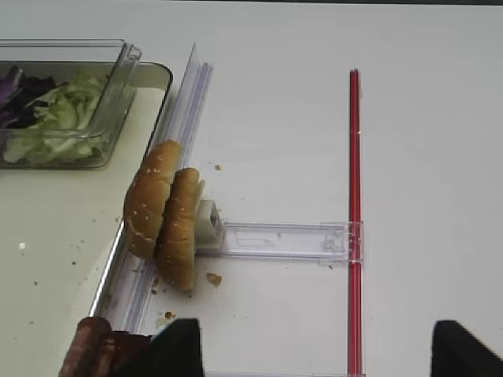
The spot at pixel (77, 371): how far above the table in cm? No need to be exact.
7 centimeters
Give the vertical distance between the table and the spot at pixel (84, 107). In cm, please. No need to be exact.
3 centimeters
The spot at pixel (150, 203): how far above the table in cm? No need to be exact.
9 centimeters
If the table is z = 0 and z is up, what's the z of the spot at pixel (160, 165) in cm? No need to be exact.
10 centimeters
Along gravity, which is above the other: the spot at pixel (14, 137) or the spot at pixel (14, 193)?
the spot at pixel (14, 137)
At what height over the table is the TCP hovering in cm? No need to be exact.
22 centimeters
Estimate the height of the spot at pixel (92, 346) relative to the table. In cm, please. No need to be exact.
7 centimeters
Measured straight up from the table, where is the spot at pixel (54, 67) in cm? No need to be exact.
3 centimeters
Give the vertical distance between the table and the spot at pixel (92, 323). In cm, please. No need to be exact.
7 centimeters
